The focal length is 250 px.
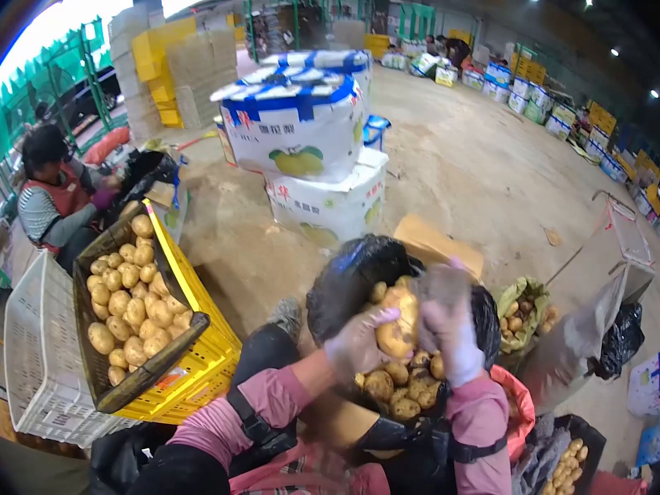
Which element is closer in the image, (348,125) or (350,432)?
(350,432)

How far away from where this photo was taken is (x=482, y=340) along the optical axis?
0.53 meters

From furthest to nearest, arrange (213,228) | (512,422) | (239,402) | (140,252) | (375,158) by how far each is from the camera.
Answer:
(213,228) > (375,158) > (140,252) > (512,422) > (239,402)

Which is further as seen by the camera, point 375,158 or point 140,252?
point 375,158

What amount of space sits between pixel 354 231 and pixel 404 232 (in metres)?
0.31

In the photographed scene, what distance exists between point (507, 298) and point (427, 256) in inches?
13.77

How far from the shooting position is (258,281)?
1.05 m

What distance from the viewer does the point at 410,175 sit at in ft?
4.86

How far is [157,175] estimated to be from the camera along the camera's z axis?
92.2 cm

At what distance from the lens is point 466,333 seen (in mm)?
286

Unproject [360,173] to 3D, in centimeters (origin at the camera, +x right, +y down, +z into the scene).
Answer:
(11.0, -27.2, 89.6)

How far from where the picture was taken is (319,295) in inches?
23.74

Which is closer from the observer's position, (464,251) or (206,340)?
(206,340)

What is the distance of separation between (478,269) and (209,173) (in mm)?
1613

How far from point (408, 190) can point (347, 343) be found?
1.24 meters

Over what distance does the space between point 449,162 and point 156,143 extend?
2.54m

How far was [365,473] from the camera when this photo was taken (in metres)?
0.34

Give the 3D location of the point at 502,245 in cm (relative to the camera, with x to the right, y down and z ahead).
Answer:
(95.9, -2.9, 117.6)

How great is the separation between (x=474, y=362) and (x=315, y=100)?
68.1 cm

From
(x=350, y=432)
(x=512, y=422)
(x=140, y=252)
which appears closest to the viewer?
(x=350, y=432)

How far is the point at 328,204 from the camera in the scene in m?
0.88

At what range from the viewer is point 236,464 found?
0.903 feet

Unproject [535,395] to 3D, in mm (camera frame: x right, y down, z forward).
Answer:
(654, 447, 492)
